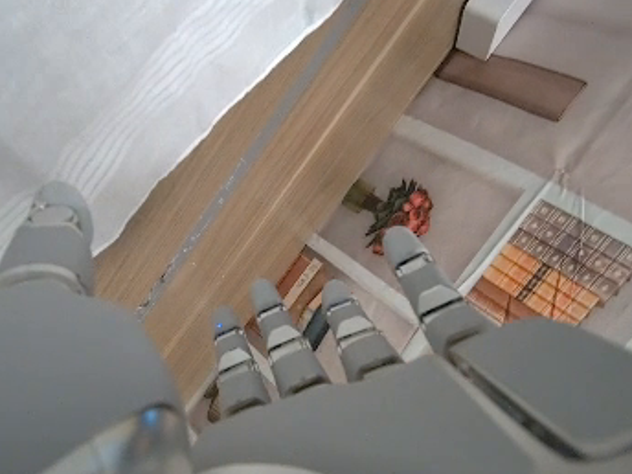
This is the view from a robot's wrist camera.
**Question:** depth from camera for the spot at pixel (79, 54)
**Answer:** 6.6in

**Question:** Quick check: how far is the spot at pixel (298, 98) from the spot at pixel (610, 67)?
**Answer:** 15.5in

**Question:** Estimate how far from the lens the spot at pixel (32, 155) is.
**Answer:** 6.6in

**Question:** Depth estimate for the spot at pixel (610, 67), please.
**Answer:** 22.0in

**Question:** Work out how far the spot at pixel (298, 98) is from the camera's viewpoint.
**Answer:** 13.8in

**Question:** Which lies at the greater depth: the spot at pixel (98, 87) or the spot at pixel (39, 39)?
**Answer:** the spot at pixel (98, 87)

